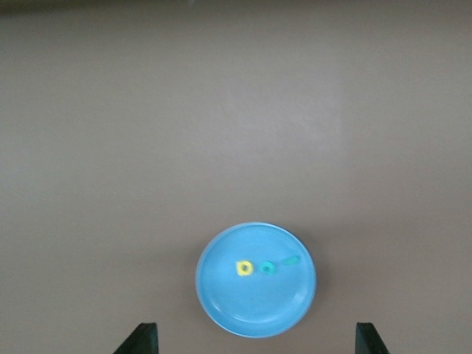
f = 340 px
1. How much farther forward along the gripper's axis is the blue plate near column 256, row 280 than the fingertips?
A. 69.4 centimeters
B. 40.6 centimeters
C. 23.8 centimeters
B
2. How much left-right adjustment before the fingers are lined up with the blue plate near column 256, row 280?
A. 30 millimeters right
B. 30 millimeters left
B
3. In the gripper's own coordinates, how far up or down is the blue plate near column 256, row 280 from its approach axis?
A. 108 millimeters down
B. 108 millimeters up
A
